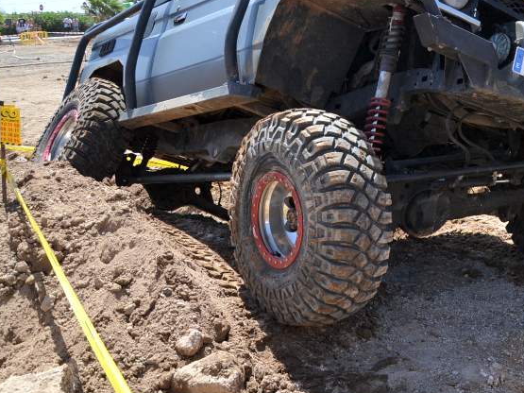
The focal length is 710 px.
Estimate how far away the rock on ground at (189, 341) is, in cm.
300.8
